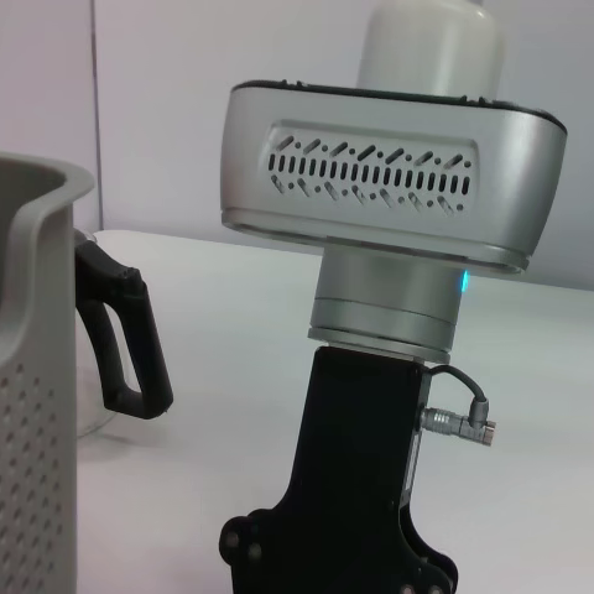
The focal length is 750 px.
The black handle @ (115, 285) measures 0.040m across.
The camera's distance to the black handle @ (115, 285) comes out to 0.421m.
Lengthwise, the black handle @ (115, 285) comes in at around 0.104m.
